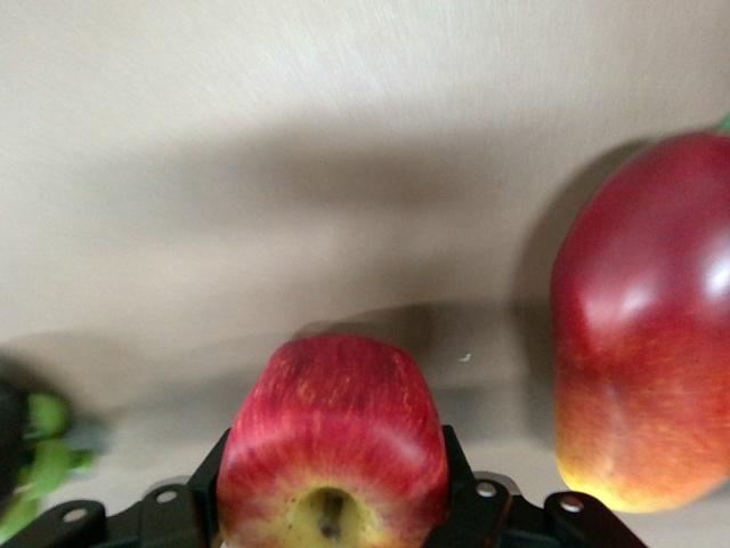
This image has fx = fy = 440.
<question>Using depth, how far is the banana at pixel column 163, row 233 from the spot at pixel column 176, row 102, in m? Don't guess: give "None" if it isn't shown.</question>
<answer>None</answer>
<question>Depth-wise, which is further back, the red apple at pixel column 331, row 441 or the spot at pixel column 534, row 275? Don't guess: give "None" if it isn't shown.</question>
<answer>The spot at pixel column 534, row 275</answer>
